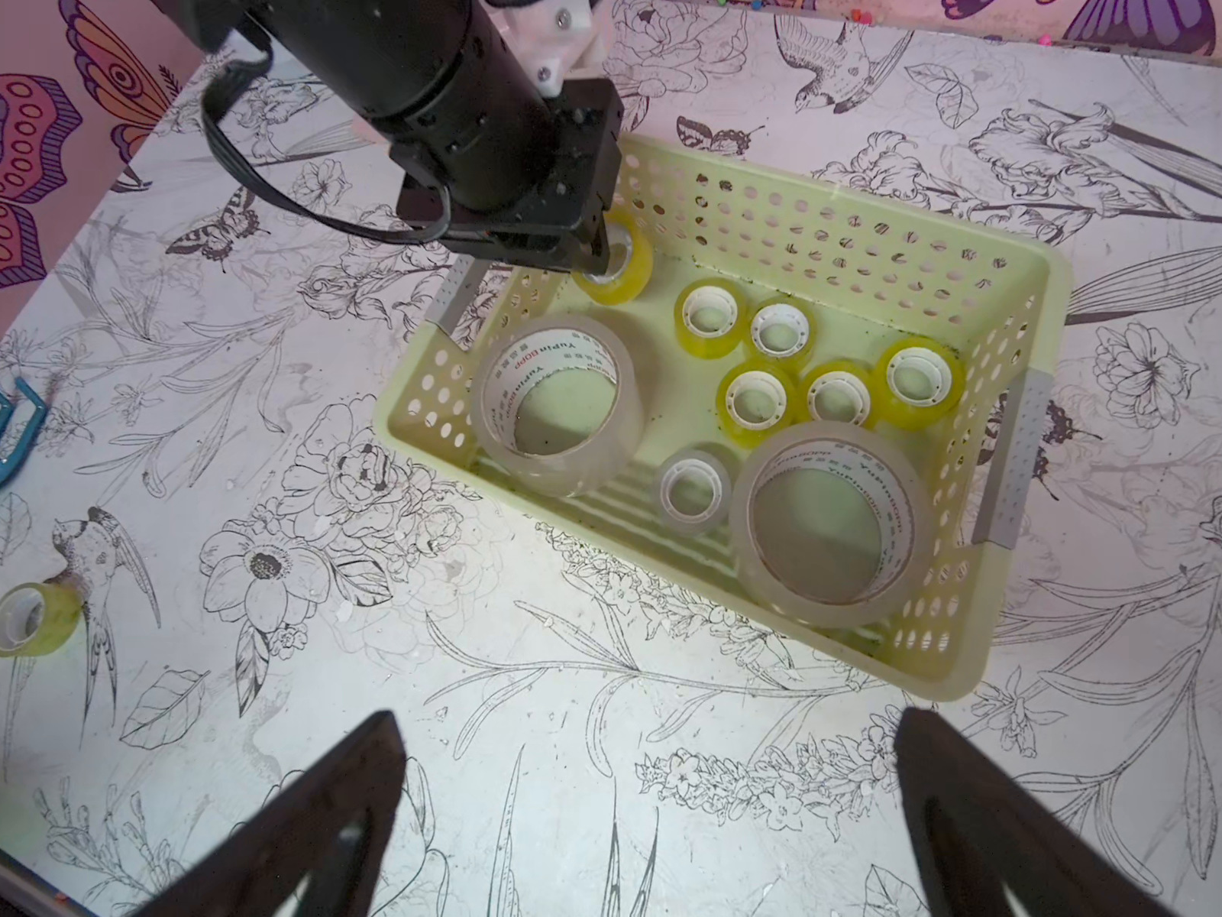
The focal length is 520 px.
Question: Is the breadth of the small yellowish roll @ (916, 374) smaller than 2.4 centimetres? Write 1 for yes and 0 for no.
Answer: 0

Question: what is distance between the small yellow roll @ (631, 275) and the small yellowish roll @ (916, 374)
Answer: 18.4 centimetres

